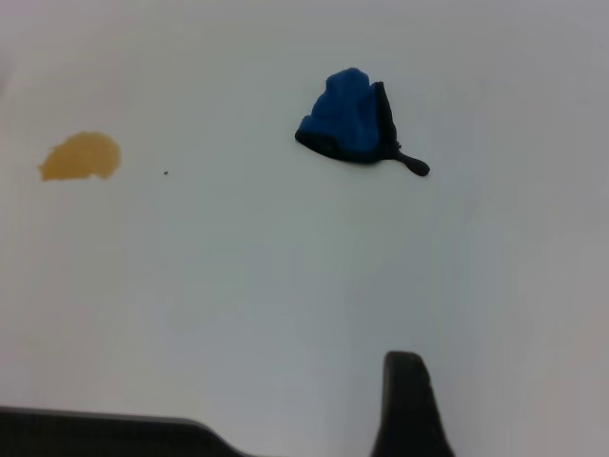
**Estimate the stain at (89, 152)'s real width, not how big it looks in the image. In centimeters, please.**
7.8 cm

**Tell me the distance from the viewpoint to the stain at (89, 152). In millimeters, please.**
614 mm

